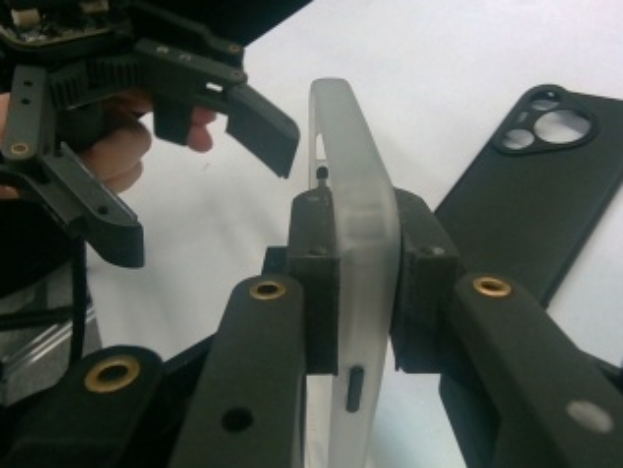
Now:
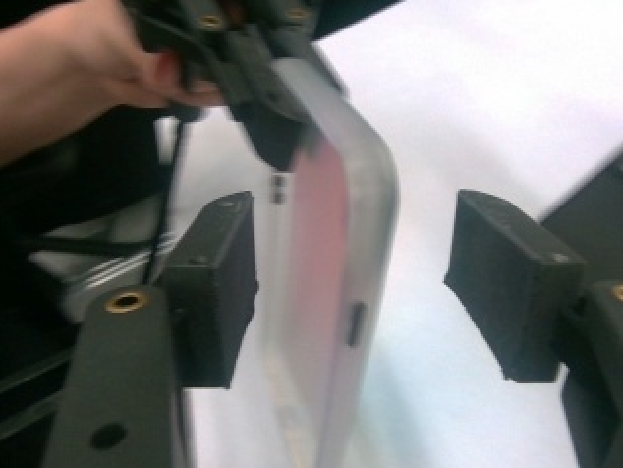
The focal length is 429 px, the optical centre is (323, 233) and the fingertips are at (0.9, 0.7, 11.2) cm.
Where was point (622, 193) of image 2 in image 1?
[502, 168]
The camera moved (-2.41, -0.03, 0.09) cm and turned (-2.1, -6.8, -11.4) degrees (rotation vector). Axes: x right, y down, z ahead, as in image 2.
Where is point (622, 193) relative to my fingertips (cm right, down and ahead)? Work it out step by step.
Same point in image 1: (502, 168)
Lens distortion: small
With the camera's turn undone = (502, 168) rotated by (2.1, 6.8, 11.4) degrees = (578, 192)
Shift in x = 578 − 622 = -44 px
Pixels from centre = 578 − 323 = 255 px
Depth = (focal length × move right − pixels from centre × move ahead) / shift = (429 × (-2.41) − 255 × 0.09) / (-44) = (-1033.89 − 22.95) / (-44) = -1056.84 / (-44) = 24.0 cm
Right of the camera ≈ 16.9 cm
Down from the camera ≈ -2.3 cm
From the fingertips = (right, down, depth) − fingertips = (16.9, -2.3, 24.0) − (0.9, 0.7, 11.2) = (16.0, -3.0, 12.8) cm
Would closing now pinch that exact spot? no
